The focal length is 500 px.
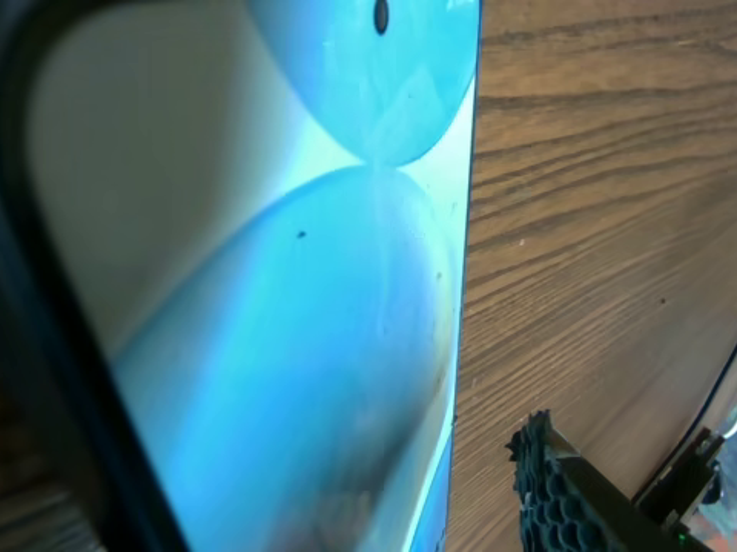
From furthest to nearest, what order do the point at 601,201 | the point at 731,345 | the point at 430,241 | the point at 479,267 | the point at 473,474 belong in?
1. the point at 731,345
2. the point at 473,474
3. the point at 601,201
4. the point at 479,267
5. the point at 430,241

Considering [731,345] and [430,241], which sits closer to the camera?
[430,241]

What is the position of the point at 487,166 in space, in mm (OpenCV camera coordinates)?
(24, -22, 100)

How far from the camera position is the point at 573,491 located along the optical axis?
0.069 m

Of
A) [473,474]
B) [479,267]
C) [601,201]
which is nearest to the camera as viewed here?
[479,267]

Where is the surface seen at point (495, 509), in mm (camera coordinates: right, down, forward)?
(48, 89, 187)

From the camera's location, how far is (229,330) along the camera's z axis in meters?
0.068

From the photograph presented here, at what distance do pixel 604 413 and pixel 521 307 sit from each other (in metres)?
0.129

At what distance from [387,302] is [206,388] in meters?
0.034

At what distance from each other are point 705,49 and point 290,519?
0.163m

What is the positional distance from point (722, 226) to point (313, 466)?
0.228 meters

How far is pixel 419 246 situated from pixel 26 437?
6.3 centimetres

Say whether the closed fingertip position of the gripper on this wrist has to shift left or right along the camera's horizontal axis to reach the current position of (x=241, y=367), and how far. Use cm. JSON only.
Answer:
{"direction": "left", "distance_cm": 2.0}

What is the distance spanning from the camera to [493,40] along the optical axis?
0.285 ft

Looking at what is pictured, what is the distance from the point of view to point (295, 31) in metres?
0.060

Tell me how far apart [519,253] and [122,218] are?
9.4 cm

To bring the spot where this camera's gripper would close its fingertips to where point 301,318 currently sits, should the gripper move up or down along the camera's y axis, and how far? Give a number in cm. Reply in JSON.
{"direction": "up", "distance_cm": 2.8}

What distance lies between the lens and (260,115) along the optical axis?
0.061 metres

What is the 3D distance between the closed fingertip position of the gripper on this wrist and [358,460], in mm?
5

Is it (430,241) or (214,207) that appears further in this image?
(430,241)

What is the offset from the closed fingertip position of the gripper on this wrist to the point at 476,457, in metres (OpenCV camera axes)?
(0.032, 0.024, 0.062)

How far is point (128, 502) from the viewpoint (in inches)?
2.72

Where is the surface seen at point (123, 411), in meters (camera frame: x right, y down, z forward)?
(-0.030, 0.017, 0.062)

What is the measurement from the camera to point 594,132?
12.1 cm

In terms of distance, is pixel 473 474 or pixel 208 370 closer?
pixel 208 370

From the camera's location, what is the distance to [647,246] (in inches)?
6.89

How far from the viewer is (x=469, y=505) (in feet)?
0.556
